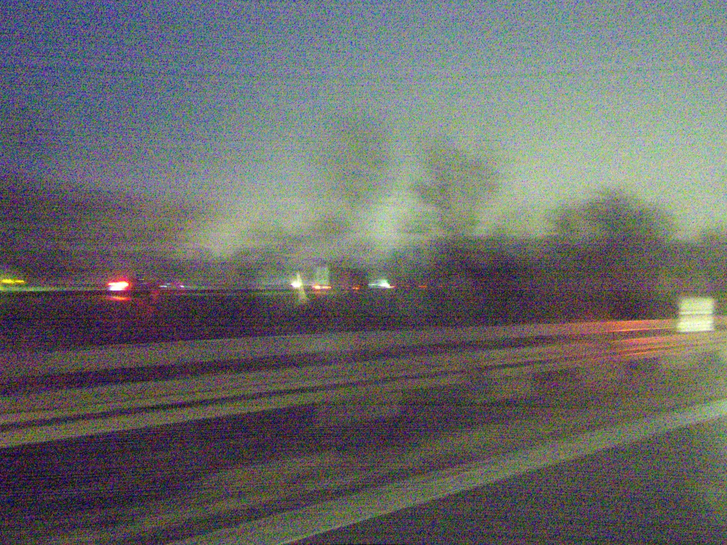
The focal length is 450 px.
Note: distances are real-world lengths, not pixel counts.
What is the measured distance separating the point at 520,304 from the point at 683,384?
28.0 ft

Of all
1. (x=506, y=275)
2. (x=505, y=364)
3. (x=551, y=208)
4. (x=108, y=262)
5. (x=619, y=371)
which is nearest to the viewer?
(x=505, y=364)

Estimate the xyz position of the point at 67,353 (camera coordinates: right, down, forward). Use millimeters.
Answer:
(-4987, 1303, 7593)

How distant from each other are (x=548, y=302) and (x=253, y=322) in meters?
10.3

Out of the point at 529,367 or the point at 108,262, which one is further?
the point at 108,262

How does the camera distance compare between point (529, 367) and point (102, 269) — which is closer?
point (529, 367)

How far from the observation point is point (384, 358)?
894 cm

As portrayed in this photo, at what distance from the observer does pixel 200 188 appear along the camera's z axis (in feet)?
27.8

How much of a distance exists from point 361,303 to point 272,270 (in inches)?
127

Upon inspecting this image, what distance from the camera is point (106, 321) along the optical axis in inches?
381

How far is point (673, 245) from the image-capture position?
912 inches

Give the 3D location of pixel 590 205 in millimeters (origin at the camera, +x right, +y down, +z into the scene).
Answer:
(13326, -3799, 26076)

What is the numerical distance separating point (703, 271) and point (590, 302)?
8627mm

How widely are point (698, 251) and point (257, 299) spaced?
19817mm

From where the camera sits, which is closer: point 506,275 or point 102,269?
point 102,269

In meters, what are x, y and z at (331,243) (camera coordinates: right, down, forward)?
(-0.78, -0.68, 10.85)

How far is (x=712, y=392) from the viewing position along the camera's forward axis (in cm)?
579

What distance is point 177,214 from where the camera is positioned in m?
8.59

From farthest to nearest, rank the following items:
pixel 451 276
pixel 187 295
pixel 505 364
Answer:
pixel 451 276
pixel 187 295
pixel 505 364

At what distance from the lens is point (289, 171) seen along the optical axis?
378 inches

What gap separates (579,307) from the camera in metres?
14.7

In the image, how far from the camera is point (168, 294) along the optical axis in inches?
343

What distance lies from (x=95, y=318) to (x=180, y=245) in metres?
1.91
